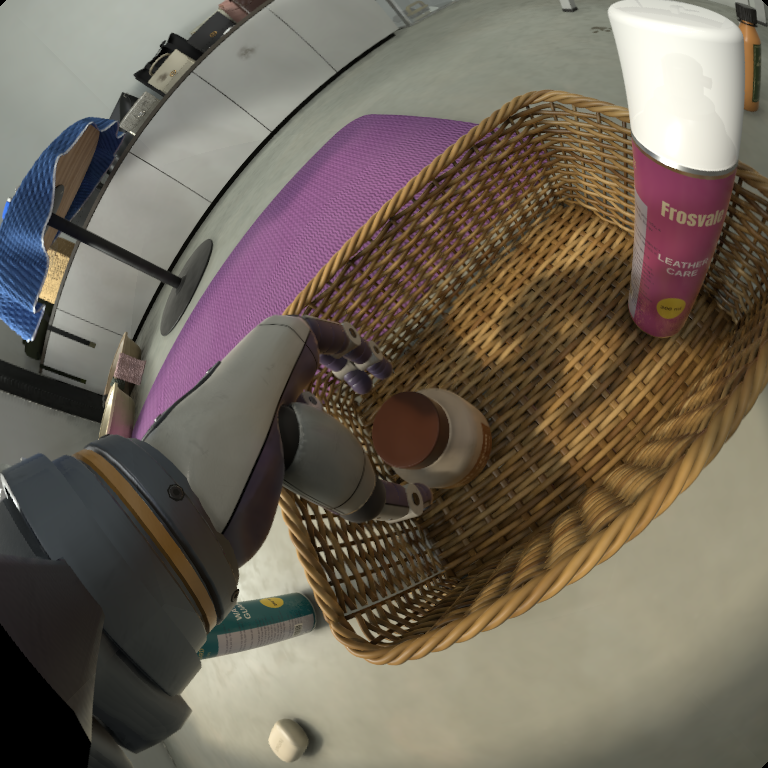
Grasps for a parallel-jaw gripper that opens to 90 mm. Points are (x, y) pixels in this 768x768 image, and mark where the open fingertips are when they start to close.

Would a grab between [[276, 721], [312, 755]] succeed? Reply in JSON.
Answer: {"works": true}

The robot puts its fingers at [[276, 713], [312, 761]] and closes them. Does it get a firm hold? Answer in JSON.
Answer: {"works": true}

